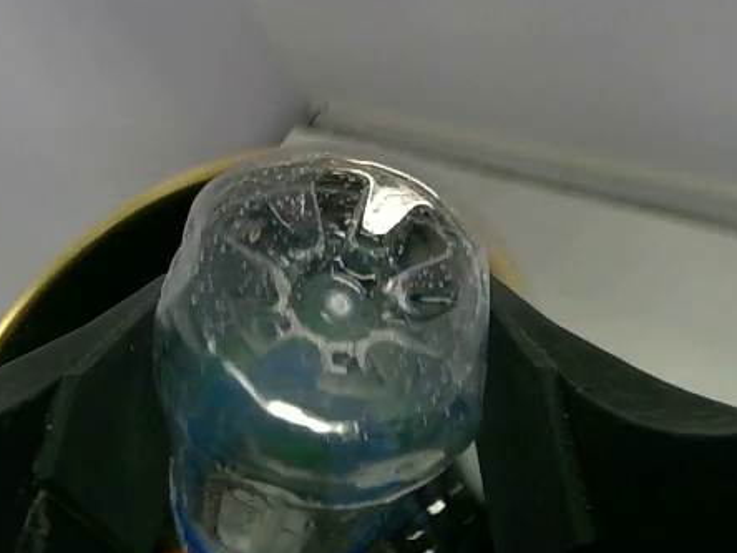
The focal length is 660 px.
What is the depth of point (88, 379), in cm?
8.8
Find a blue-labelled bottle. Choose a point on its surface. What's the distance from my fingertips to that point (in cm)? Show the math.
Where the fingertips would meet: pixel (327, 284), depth ≈ 14.9 cm
Blue-labelled bottle: pixel (322, 311), depth ≈ 11.9 cm
Ahead = object depth - fingertip depth = 11.9 - 14.9 = -3.0 cm
Right of the fingertips ≈ 0.0 cm
Down from the fingertips ≈ 0.1 cm
Straight-line distance = √(ahead² + right² + down²) = √((-3.0)² + 0.0² + 0.1²) = 3.0 cm
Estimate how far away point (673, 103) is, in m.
0.442
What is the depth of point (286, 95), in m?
0.656
